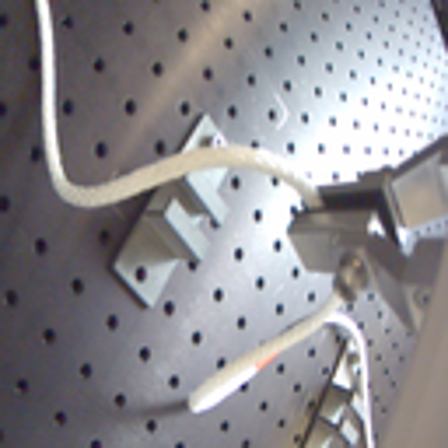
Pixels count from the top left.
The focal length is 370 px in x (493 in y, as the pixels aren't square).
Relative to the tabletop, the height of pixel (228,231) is 0 mm.
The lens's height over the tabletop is 187 mm.
